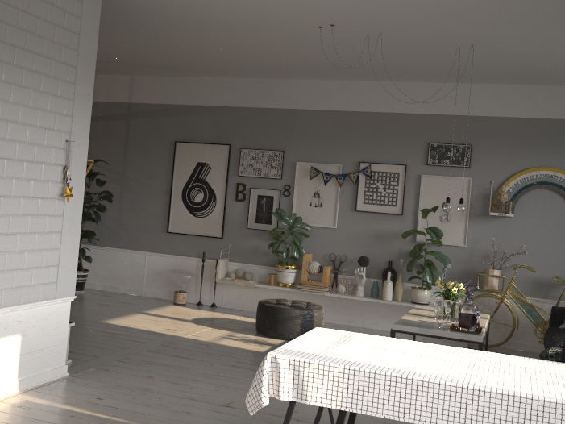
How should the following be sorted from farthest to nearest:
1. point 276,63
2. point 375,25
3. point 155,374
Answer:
point 276,63 > point 375,25 > point 155,374

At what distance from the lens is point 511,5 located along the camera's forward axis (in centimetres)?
518

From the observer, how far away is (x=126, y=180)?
980cm

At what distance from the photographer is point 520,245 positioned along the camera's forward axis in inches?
323

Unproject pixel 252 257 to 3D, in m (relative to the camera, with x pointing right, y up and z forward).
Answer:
(-0.39, -0.58, 9.20)

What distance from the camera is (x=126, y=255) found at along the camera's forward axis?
9780 millimetres

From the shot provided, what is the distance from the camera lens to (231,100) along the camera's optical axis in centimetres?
932

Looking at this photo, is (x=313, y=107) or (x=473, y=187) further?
(x=313, y=107)

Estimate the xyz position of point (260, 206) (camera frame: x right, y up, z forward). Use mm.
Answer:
(-281, 69, 9151)

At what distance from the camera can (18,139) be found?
15.0ft

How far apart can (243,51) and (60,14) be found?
297 centimetres

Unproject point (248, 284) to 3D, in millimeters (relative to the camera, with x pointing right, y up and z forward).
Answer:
(-422, -892, 8883)

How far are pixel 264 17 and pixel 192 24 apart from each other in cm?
83

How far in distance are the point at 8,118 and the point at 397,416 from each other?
304cm

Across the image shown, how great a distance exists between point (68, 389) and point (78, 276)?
4534 mm

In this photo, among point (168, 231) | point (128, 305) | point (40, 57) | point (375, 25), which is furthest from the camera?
point (168, 231)

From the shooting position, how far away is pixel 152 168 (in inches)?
381

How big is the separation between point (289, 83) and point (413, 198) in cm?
215

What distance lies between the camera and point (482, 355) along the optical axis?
3461 mm

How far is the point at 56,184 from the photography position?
4998 mm

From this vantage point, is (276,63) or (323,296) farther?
(323,296)

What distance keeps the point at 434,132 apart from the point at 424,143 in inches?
6.6
